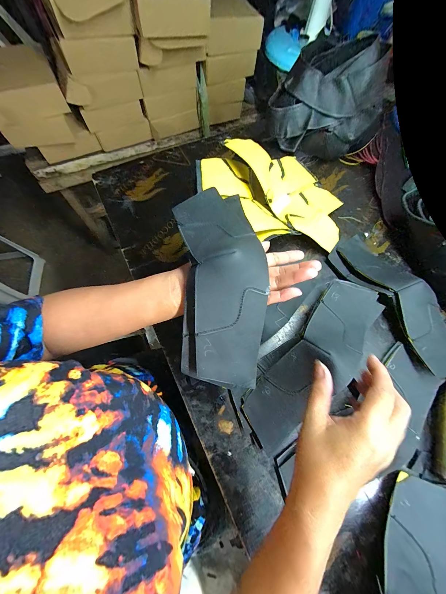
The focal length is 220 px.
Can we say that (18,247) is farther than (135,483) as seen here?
Yes

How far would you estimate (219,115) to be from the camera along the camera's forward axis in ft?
3.07

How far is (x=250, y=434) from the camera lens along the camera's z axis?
0.32 m

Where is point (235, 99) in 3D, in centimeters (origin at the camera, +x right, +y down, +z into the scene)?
(5.3, -80.7, 90.3)

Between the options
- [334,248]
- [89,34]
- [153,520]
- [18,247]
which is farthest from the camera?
[18,247]

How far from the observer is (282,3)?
84.9 centimetres

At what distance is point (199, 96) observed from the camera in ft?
2.76

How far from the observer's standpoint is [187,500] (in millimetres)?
266

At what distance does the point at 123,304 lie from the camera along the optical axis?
26.1 centimetres

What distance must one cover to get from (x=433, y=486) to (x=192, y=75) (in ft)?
3.98

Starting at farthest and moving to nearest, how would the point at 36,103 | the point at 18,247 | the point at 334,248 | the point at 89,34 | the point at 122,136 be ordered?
the point at 18,247 > the point at 122,136 > the point at 36,103 > the point at 89,34 > the point at 334,248

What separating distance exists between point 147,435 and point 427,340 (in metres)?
0.43

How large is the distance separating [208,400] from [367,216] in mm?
511

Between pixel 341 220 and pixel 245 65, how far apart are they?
2.550 feet

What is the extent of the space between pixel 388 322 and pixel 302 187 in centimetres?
32.9

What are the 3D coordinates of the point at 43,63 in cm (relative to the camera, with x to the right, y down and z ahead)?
(-57.8, -75.5, 72.7)

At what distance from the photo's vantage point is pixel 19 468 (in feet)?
0.47

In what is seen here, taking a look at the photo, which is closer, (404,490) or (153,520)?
(153,520)

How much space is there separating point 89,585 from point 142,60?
1.07 m

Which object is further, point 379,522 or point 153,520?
point 379,522

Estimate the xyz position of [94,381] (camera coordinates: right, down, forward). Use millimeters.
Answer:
(-131, 88, 221)

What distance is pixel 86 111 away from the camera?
2.427ft

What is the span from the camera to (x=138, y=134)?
87.5 centimetres
